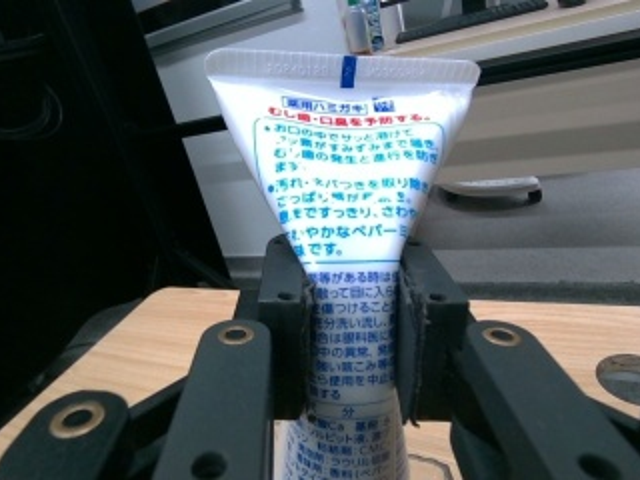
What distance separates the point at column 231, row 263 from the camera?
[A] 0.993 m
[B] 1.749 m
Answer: [B] 1.749 m
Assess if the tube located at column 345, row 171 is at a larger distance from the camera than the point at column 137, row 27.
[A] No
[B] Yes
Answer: [A] No
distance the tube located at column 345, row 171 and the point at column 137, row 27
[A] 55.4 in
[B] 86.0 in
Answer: [A] 55.4 in
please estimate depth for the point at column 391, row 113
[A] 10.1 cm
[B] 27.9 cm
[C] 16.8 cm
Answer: [A] 10.1 cm
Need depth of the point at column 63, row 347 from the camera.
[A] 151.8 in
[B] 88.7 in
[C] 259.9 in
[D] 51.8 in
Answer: [D] 51.8 in
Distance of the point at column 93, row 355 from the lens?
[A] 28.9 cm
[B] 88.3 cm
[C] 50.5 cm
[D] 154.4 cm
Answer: [C] 50.5 cm
